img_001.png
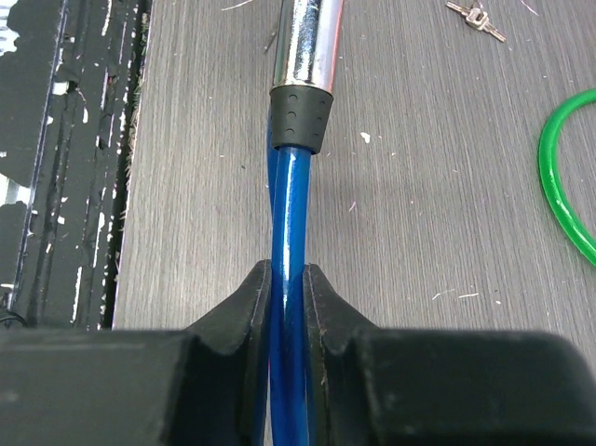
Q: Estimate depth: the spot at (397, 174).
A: 30.8 cm
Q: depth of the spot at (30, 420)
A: 3.0 cm
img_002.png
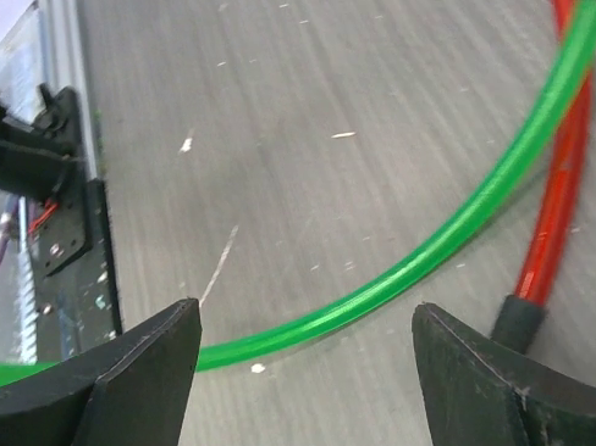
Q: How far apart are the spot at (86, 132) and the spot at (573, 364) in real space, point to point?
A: 45.8 cm
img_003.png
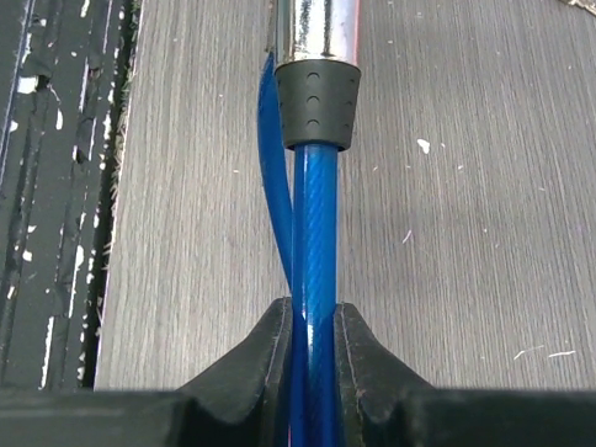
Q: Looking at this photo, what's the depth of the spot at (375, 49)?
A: 34.3 cm
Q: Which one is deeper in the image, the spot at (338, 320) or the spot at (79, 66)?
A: The spot at (79, 66)
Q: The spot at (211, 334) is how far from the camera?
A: 27.1 cm
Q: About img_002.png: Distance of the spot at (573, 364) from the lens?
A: 19.4 cm
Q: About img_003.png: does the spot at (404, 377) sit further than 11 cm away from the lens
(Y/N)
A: N
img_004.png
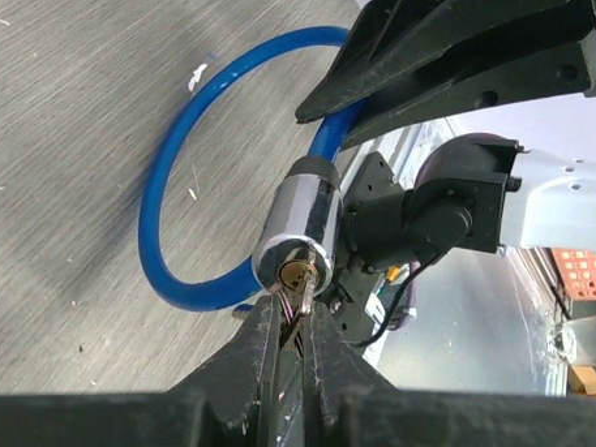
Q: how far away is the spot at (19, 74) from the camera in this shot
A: 28.0 cm
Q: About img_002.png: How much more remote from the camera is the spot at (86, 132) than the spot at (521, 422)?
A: 41.0 cm
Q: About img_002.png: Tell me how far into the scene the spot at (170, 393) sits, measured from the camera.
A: 11.9 cm
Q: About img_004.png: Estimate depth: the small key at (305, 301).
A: 13.7 cm
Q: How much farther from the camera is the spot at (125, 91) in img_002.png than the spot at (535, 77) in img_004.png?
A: 24.8 cm
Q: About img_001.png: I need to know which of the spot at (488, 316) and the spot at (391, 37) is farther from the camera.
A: The spot at (391, 37)
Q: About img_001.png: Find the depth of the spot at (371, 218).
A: 29.5 cm
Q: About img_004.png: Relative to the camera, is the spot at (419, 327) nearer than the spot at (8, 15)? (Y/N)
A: N
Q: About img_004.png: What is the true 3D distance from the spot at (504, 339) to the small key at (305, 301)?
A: 63.3 cm
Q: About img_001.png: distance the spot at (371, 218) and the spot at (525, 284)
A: 13.5 cm
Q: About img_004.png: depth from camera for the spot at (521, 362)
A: 71.8 cm
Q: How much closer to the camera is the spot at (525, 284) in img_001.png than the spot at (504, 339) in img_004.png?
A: 39.6 cm
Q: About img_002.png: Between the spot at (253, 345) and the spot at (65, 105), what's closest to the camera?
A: The spot at (253, 345)
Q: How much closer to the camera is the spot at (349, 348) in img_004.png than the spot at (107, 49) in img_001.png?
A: 20.9 cm
